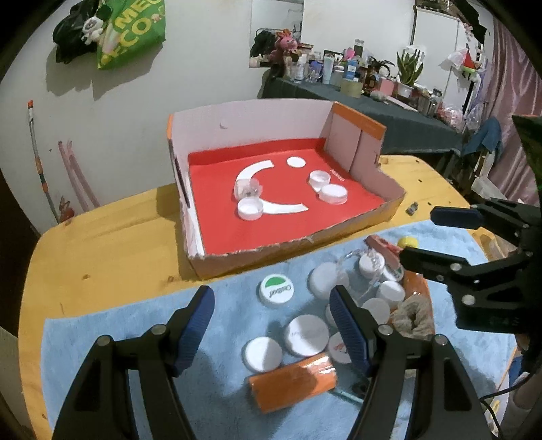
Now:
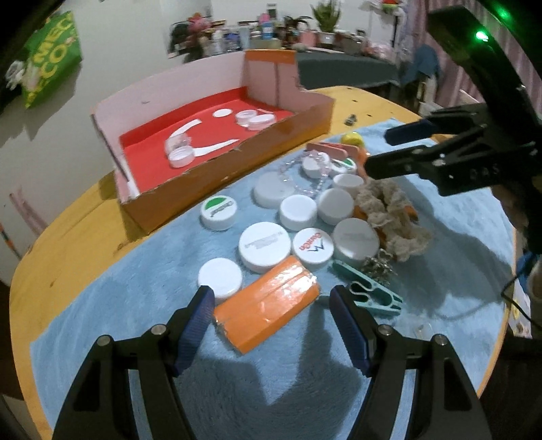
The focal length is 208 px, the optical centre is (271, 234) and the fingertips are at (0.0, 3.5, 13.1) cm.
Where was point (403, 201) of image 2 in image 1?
[428, 329]
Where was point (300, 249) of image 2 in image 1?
[334, 348]
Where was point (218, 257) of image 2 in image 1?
[266, 336]
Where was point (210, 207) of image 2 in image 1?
[270, 286]
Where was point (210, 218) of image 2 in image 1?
[268, 297]
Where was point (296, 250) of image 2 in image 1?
[330, 349]
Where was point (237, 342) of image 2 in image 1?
[262, 406]
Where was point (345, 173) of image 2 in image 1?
[392, 280]
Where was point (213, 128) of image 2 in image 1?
[285, 181]
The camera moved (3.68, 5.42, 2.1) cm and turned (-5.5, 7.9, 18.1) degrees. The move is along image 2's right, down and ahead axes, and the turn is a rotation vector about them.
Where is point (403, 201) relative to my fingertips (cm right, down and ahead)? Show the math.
In image 1: (428, 329)
Lens distortion: too large to triangulate
Estimated depth ≈ 14.1 cm
Right of the camera ≈ 10.6 cm
Down from the camera ≈ -2.6 cm
From the fingertips = (right, down, depth) − fingertips = (10.6, -2.6, 14.1) − (0.0, 3.5, 13.1) = (10.6, -6.1, 1.0) cm
If I closed now, would that point be between the fingertips? no
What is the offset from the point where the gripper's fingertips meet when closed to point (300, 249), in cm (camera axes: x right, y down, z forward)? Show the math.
In image 1: (334, 348)
Lens distortion: too large to triangulate
Estimated depth ≈ 14.8 cm
Right of the camera = (x − centre x) × depth ÷ focal length = (300 − 271) × 14.8 ÷ 208 = 2.1 cm
Down from the camera = (y − centre y) × depth ÷ focal length = (249 − 234) × 14.8 ÷ 208 = 1.1 cm
From the fingertips = (right, down, depth) − fingertips = (2.1, 1.1, 14.8) − (0.0, 3.5, 13.1) = (2.1, -2.4, 1.7) cm
If I closed now, would that point be between the fingertips? no
